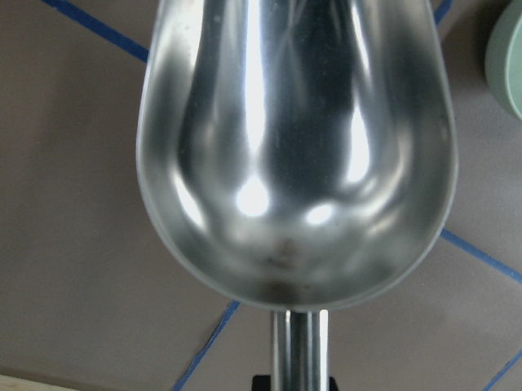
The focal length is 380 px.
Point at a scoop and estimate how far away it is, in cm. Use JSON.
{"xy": [296, 152], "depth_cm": 14.3}
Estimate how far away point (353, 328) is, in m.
0.44
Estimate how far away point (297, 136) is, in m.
0.14
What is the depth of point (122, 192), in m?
0.33
